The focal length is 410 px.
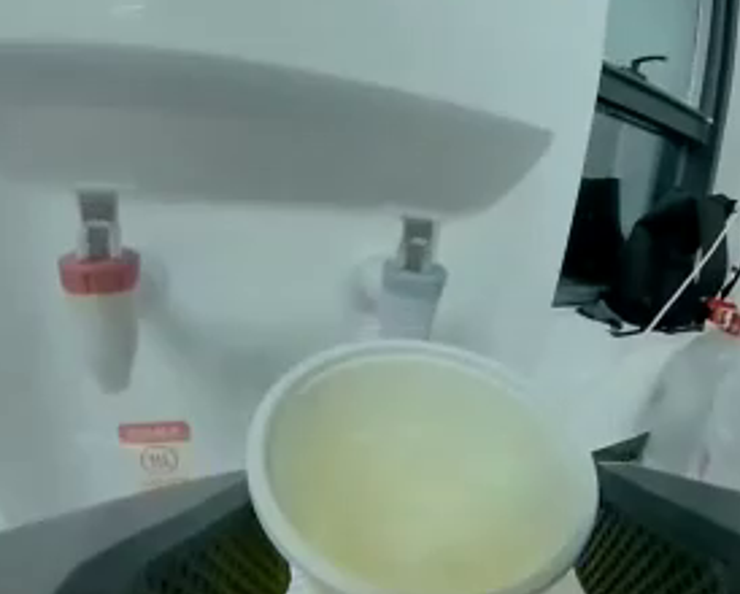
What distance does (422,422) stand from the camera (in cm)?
9.6

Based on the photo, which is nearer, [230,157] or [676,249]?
[230,157]

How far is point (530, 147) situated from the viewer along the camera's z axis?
0.587 feet

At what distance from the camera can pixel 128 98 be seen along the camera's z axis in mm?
129

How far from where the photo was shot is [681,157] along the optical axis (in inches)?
47.69

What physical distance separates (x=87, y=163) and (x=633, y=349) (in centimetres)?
110.2

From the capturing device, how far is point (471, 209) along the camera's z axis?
190mm

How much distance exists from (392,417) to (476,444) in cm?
2.1

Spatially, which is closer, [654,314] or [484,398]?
[484,398]

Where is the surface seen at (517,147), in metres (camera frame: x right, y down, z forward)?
(0.069, -0.072, 0.178)

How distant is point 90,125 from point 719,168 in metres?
1.69

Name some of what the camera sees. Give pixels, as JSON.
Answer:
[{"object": "cup", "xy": [425, 487]}, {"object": "grey tap", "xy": [411, 260]}]

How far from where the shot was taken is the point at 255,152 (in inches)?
6.07

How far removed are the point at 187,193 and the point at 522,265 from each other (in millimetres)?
166

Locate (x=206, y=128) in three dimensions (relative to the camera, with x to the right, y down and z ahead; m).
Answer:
(-0.063, -0.063, 0.144)

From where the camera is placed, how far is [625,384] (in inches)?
35.55

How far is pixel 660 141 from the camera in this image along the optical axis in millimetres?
1226

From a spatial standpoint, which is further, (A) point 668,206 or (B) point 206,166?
(A) point 668,206
